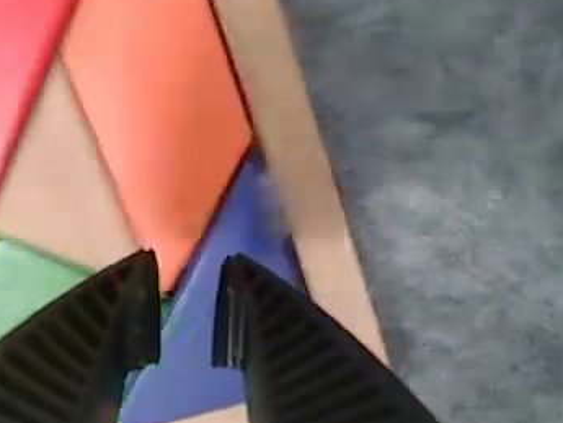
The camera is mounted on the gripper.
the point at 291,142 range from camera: 5.4 in
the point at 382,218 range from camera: 5.7 in
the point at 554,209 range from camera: 5.8 in
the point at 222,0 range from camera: 4.9 in
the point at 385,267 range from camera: 5.9 in
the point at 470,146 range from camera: 5.5 in
